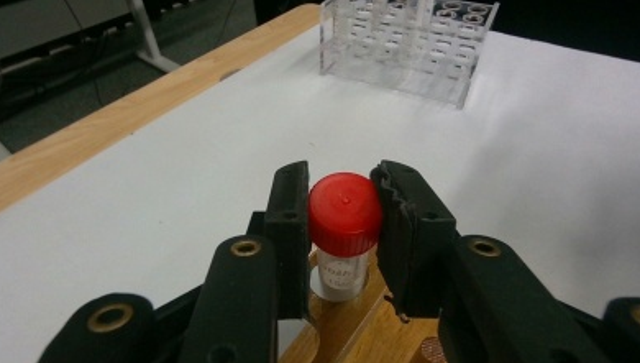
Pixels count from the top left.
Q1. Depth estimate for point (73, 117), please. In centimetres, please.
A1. 138.0 cm.

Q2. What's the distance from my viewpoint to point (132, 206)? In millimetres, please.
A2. 264 mm.

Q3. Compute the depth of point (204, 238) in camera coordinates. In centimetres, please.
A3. 24.3 cm.

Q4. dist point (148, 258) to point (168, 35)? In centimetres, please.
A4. 200.6 cm.

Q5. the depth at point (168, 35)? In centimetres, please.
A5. 190.6 cm.

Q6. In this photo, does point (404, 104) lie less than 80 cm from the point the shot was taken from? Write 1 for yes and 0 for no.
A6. 1

